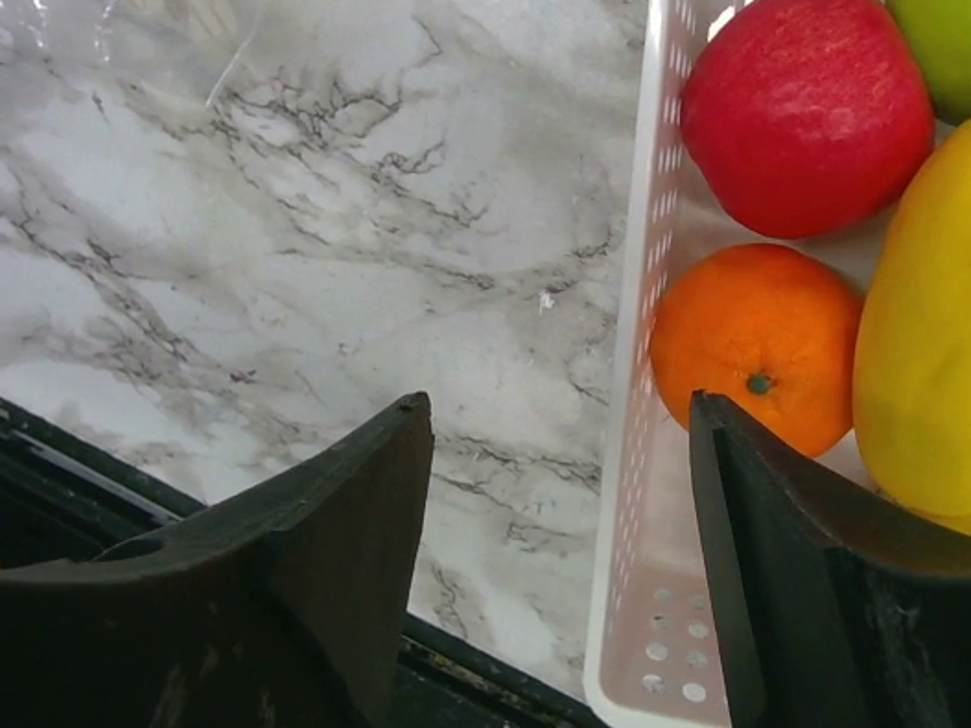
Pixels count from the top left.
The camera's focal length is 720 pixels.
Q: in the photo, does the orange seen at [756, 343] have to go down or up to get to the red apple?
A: Up.
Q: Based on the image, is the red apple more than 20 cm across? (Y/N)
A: N.
